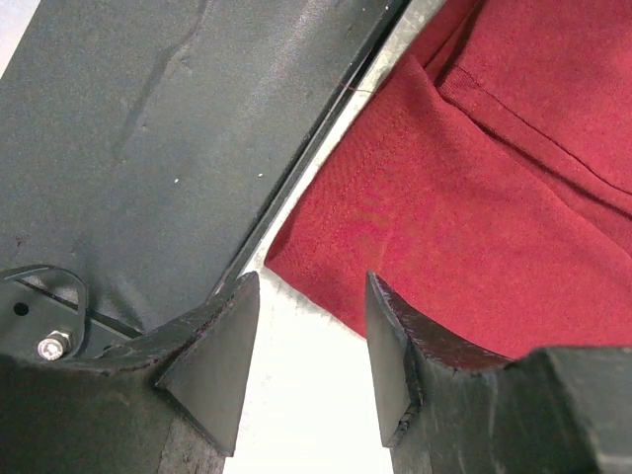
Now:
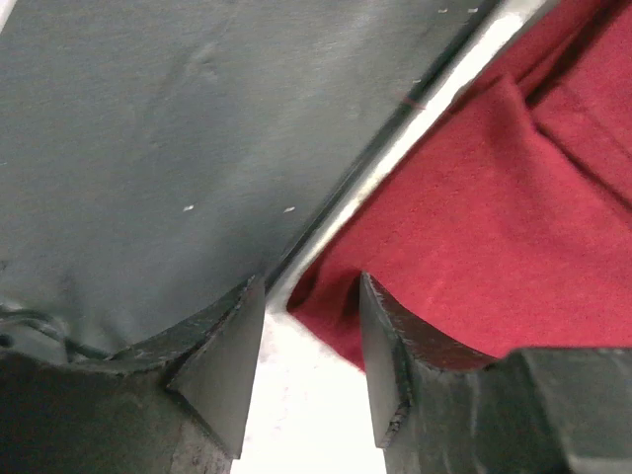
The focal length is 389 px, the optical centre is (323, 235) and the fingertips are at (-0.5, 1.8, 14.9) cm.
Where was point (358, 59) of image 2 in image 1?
[302, 50]
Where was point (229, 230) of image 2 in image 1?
[211, 196]
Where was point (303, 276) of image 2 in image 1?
[277, 233]
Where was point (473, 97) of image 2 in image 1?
[391, 77]
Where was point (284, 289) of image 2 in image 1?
[262, 246]
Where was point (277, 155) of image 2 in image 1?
[246, 130]
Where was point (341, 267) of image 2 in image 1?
[307, 225]
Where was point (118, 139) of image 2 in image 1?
[114, 126]
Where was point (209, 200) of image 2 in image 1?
[192, 172]
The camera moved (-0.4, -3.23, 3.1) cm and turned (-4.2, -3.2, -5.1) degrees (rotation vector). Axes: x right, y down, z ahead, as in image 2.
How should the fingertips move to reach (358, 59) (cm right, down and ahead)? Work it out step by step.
In image 1: (302, 50)
Lens distortion: small
Corrected for the turn = (302, 50) rotated by (4.2, 3.2, 5.1) degrees = (342, 14)
Shift in y = 14 − 59 = -45 px
Pixels from centre = 14 − 235 = -221 px
Depth = (focal length × move down − pixels from centre × move ahead) / shift = (389 × (-3.23) − (-221) × 3.1) / (-45) = (-1256.47 − (-685.1)) / (-45) = -571.37 / (-45) = 12.7 cm
Right of the camera = (x − centre x) × depth / focal length = (358 − 323) × 12.7 / 389 = 1.1 cm
Down from the camera = (y − centre y) × depth / focal length = (59 − 235) × 12.7 / 389 = -5.7 cm
From the fingertips = (right, down, depth) − fingertips = (1.1, -5.7, 12.7) − (-0.5, 1.8, 14.9) = (1.6, -7.5, -2.2) cm
Would closing now pinch that exact spot? no
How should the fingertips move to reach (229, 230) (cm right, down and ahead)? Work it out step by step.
In image 1: (211, 196)
Lens distortion: small
Corrected for the turn = (211, 196) rotated by (4.2, 3.2, 5.1) degrees = (238, 159)
Shift in y = 159 − 230 = -71 px
Pixels from centre = 159 − 235 = -76 px
Depth = (focal length × move down − pixels from centre × move ahead) / shift = (389 × (-3.23) − (-76) × 3.1) / (-71) = (-1256.47 − (-235.6)) / (-71) = -1020.87 / (-71) = 14.4 cm
Right of the camera = (x − centre x) × depth / focal length = (229 − 323) × 14.4 / 389 = -3.5 cm
Down from the camera = (y − centre y) × depth / focal length = (230 − 235) × 14.4 / 389 = -0.2 cm
From the fingertips = (right, down, depth) − fingertips = (-3.5, -0.2, 14.4) − (-0.5, 1.8, 14.9) = (-3.0, -2.0, -0.5) cm
Would closing now pinch that exact spot? maybe
